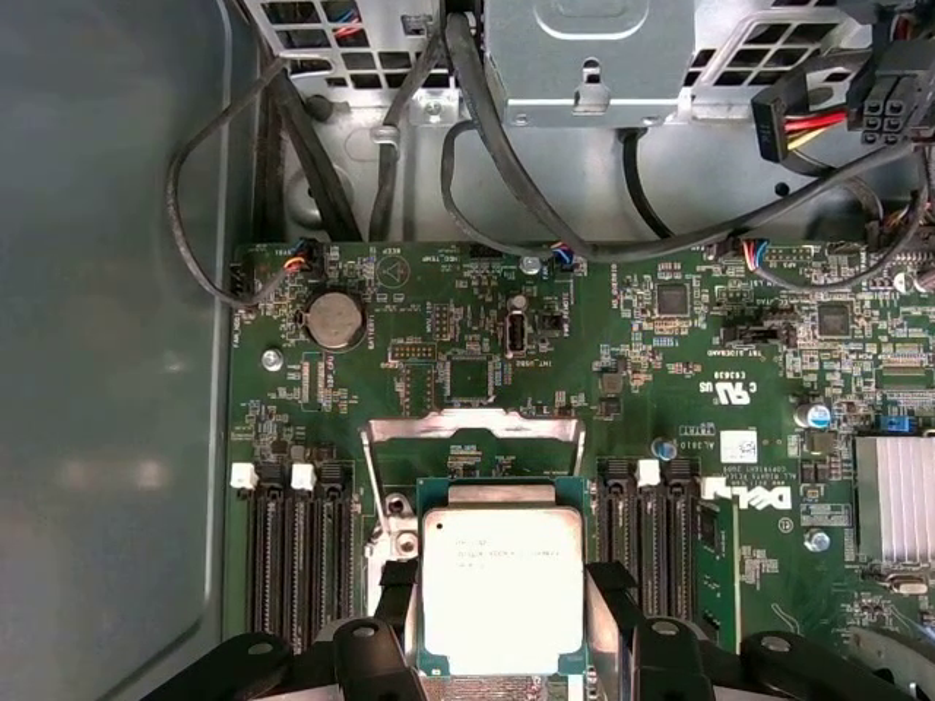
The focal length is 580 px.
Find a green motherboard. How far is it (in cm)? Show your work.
Pixel: (709, 376)
Opposite edges: (228, 446), (853, 446)
Apparent size = 853 - 228 = 625 px
Physical size: about 22.5 cm
Depth = focal length * physical size / apparent size = 580 * 22.5 / 625 = 20.9 cm
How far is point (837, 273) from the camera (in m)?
0.209
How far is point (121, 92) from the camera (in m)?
0.153
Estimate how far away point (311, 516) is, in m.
0.204
